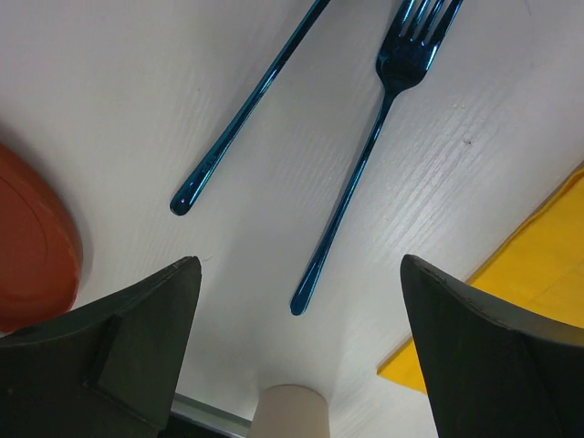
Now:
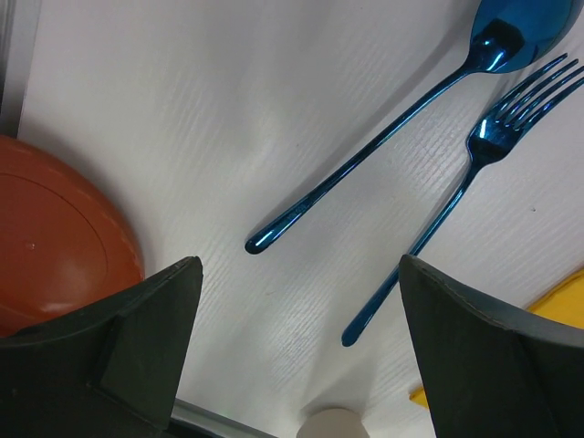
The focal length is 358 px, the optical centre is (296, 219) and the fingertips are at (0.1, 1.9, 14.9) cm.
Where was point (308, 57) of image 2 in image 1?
out of view
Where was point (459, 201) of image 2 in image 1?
[379, 135]
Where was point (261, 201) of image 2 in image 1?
[175, 156]
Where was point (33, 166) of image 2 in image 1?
out of view
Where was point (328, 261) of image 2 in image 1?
[255, 216]
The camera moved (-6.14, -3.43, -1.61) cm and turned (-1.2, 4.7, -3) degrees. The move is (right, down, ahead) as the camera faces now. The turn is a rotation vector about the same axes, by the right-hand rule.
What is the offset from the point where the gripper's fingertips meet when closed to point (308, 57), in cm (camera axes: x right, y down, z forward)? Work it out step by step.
Match in image 1: out of view, so can't triangulate
Depth by eye ~ 16.9 cm
Right of the camera = (x - centre x) * depth / focal length = (308 - 296) * 16.9 / 358 = 0.6 cm
Down from the camera = (y - centre y) * depth / focal length = (57 - 219) * 16.9 / 358 = -7.6 cm
Offset = (right, down, depth) - fingertips = (0.6, -7.6, 16.9) - (0.1, 1.9, 14.9) = (0.5, -9.5, 2.0) cm
Would closing now pinch that exact spot? no
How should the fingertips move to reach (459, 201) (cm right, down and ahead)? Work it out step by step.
Match in image 1: (379, 135)
Lens distortion: small
Corrected for the turn = (379, 135) rotated by (1.2, -4.7, 3) degrees = (353, 132)
Disparity in x = 353 - 459 = -106 px
Pixels from centre = 353 - 296 = 57 px
Depth = (focal length * move right - pixels from centre * move ahead) / disparity = (358 * (-6.14) - 57 * (-1.61)) / (-106) = (-2198.12 - (-91.77)) / (-106) = -2106.35 / (-106) = 19.9 cm
Right of the camera = (x - centre x) * depth / focal length = (459 - 296) * 19.9 / 358 = 9.1 cm
Down from the camera = (y - centre y) * depth / focal length = (201 - 219) * 19.9 / 358 = -1.0 cm
Offset = (right, down, depth) - fingertips = (9.1, -1.0, 19.9) - (0.1, 1.9, 14.9) = (9.0, -2.9, 5.0) cm
Would closing now pinch that exact spot? no
